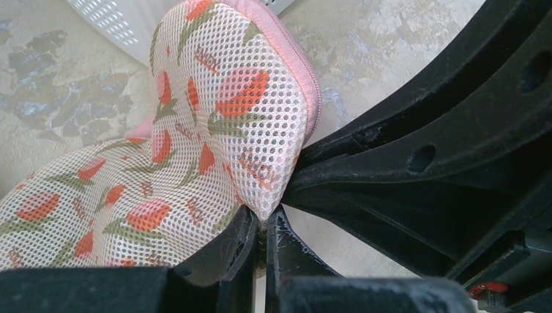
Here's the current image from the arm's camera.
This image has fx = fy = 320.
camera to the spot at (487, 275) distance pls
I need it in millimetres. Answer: 94 mm
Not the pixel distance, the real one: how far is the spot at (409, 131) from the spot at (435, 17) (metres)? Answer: 0.341 m
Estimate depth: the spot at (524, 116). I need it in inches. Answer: 2.2 in
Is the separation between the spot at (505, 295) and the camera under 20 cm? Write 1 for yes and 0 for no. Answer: 1
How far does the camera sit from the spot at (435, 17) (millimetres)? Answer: 370 mm
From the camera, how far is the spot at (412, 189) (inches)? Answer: 4.2 in
